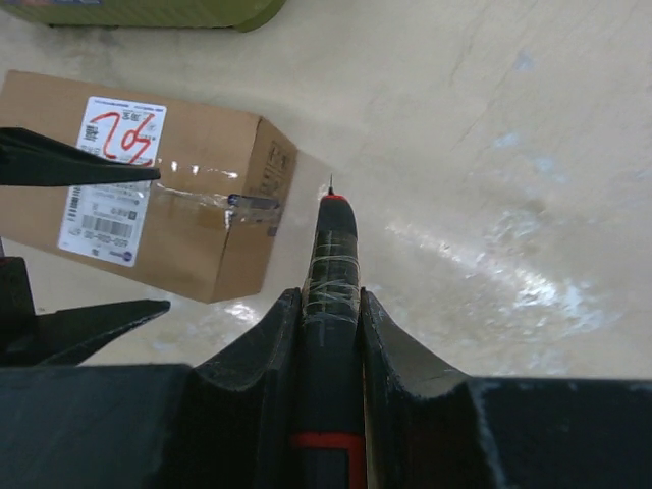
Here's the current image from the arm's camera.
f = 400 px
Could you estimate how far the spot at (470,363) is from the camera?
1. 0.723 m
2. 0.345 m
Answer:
2.
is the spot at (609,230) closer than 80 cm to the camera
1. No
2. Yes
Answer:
2.
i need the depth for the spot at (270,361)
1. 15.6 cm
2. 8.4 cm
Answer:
2.
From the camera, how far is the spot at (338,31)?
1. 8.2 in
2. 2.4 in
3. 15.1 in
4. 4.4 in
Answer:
3.
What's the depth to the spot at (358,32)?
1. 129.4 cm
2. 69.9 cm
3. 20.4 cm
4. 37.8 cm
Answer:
4.
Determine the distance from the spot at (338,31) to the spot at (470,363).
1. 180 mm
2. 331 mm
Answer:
2.
